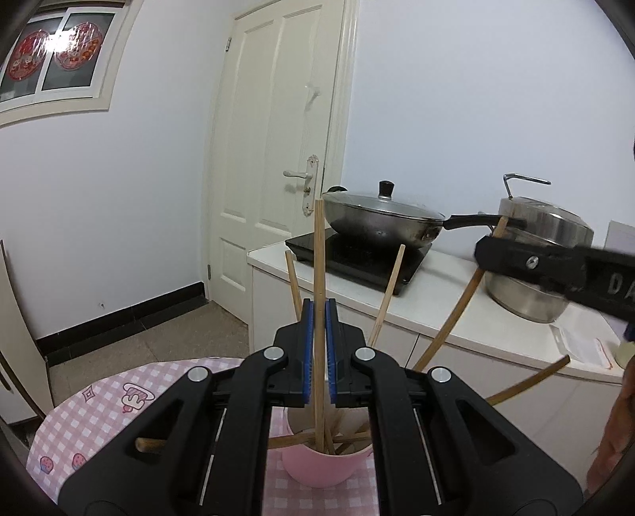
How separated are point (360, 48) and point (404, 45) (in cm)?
18.1

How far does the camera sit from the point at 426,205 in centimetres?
76.4

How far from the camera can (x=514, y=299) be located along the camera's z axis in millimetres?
384

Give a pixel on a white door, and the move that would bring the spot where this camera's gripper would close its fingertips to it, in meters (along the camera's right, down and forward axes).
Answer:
(277, 139), offset (-0.194, -0.525, 0.925)

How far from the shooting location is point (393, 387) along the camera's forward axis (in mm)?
60

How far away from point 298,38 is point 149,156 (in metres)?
1.029

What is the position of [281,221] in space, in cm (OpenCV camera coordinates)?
(-17.6, -11.1, 113.3)

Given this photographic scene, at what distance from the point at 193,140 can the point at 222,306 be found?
112.2 cm

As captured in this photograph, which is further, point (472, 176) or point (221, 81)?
point (221, 81)

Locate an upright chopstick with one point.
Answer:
(318,246)

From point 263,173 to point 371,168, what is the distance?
0.548m

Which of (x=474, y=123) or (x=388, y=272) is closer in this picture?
(x=388, y=272)

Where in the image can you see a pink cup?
(325, 464)

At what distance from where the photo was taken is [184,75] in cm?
106.1

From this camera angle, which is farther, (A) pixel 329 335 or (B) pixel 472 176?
(B) pixel 472 176

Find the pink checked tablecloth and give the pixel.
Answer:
(119,397)

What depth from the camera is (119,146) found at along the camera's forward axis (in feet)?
3.000

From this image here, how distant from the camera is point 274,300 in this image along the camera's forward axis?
0.522m

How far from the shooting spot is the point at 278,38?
932mm

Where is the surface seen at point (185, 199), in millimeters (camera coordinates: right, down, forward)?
(-852, -291, 1381)

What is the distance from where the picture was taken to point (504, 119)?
546 mm
